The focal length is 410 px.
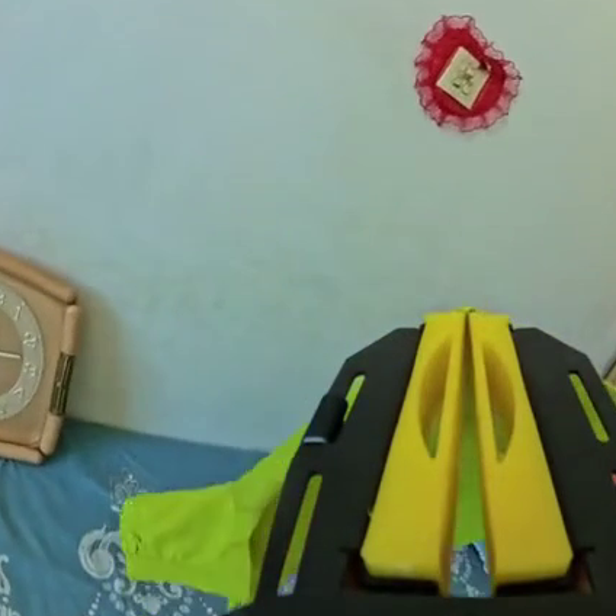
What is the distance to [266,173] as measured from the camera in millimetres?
832

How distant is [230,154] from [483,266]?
719 millimetres

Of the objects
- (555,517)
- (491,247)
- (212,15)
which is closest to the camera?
(555,517)

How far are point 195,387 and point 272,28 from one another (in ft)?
2.557

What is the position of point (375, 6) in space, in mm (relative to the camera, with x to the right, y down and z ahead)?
(83, -614, 716)

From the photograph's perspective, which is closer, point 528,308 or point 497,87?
point 497,87

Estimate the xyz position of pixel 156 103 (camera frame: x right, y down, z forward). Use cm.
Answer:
(-30.9, -36.9, 72.8)

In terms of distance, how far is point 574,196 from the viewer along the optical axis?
3.372ft

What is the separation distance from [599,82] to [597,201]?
394 mm

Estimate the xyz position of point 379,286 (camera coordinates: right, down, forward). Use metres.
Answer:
(0.175, -0.053, 1.009)

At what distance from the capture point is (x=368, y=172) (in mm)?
878

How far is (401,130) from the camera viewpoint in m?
0.847

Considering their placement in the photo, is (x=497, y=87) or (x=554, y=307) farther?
(x=554, y=307)

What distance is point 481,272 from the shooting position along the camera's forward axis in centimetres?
107.3

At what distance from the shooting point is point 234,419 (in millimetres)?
1067

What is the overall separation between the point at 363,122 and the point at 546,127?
1.710 ft

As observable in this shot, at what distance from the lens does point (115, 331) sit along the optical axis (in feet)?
2.918

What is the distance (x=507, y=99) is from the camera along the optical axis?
0.853 m

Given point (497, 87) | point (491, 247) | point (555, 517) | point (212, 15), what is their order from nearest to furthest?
point (555, 517), point (212, 15), point (497, 87), point (491, 247)

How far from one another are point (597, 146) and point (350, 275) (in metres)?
0.850

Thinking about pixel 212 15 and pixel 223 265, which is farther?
pixel 223 265

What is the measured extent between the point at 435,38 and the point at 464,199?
15.74 inches

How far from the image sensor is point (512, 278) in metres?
1.109
